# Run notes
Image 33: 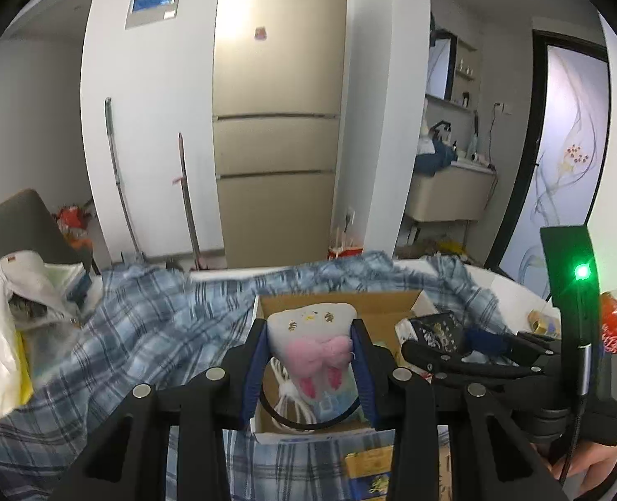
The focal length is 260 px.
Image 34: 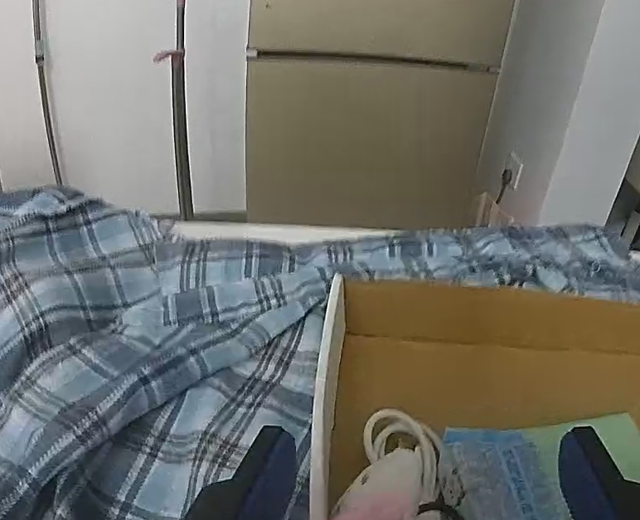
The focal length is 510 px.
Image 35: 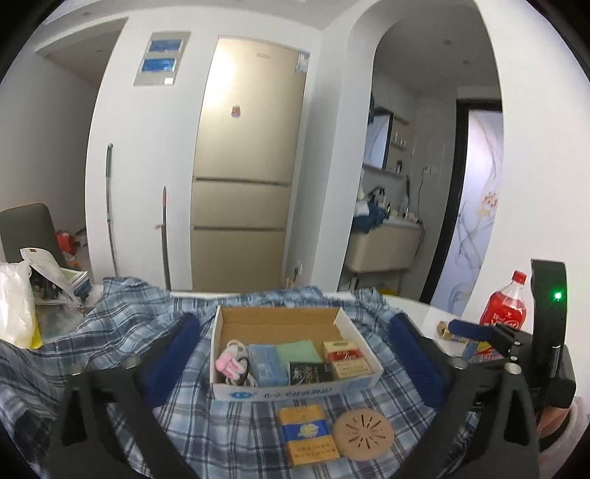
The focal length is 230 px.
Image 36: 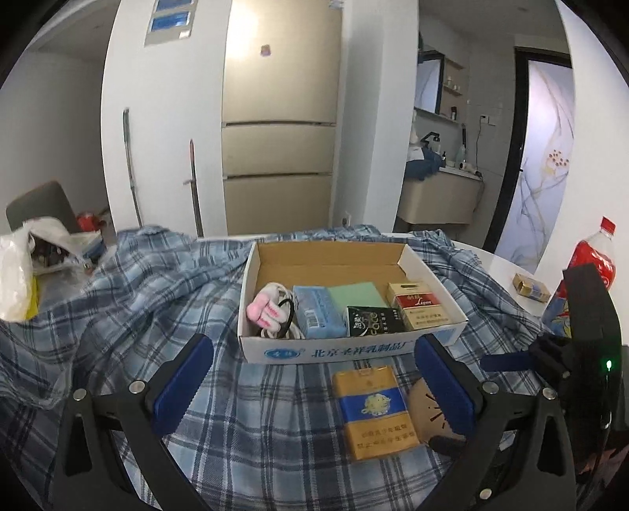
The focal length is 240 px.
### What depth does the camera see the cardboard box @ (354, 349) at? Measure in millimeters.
approx. 214 millimeters

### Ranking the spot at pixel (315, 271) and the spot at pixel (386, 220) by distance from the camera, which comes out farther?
the spot at pixel (386, 220)

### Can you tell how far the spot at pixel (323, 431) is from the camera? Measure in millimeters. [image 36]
approx. 162 millimeters

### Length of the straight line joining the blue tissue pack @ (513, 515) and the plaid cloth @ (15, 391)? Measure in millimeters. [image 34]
approx. 240 millimeters

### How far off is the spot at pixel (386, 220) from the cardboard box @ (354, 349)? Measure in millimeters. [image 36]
approx. 1362 millimeters

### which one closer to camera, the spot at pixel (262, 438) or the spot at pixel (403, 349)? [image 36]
the spot at pixel (262, 438)

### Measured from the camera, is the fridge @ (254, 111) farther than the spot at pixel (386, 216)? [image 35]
no

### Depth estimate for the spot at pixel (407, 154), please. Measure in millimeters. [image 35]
approx. 2007 millimeters

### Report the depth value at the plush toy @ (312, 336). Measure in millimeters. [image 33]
approx. 108 millimeters

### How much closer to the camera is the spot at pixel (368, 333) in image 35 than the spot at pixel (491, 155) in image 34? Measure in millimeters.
1180 millimeters

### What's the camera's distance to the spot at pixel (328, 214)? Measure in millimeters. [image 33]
approx. 1210 millimeters

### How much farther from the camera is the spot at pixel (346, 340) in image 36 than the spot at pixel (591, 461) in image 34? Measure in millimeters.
123 millimeters

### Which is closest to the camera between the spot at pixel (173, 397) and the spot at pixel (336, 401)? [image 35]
the spot at pixel (173, 397)

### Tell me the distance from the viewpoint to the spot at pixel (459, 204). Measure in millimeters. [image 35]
approx. 1611 millimeters

